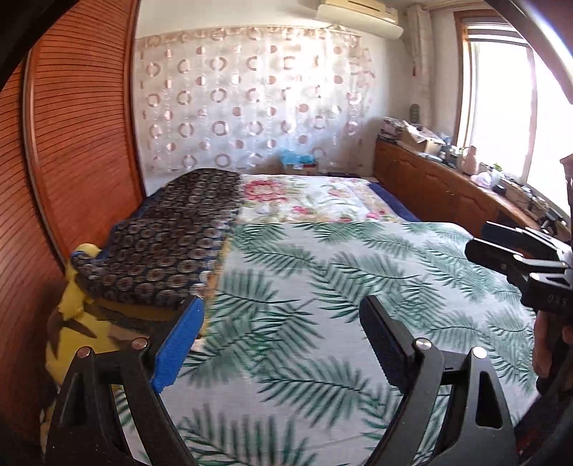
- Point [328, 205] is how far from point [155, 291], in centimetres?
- 94.7 centimetres
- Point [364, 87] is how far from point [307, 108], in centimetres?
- 59.3 centimetres
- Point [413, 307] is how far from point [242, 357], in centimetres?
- 21.6 centimetres
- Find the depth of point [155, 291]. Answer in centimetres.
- 16.5 centimetres
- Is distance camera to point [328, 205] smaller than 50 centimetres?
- nope
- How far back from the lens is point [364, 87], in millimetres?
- 1544 millimetres
